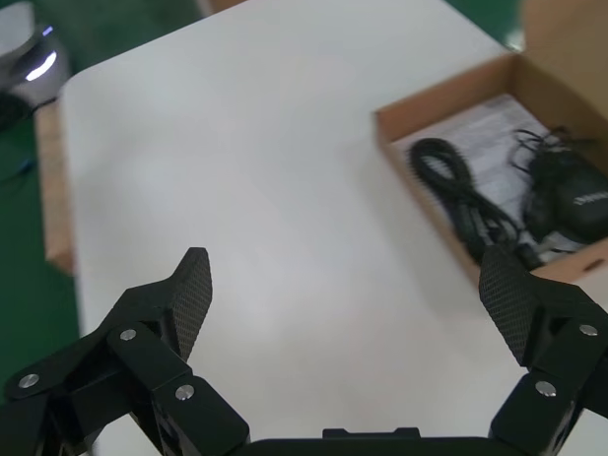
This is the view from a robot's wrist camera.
The spot at pixel (x=390, y=237) and the box at (x=415, y=106): distance? Measure in centimetres.
15.0 cm

Between the spot at pixel (x=262, y=57) and the box at (x=415, y=106), what's closest to the camera?
the box at (x=415, y=106)

How big is the depth gap between the spot at pixel (x=281, y=74) and the spot at pixel (x=52, y=446)? Measure in centimetres.
52.0 cm

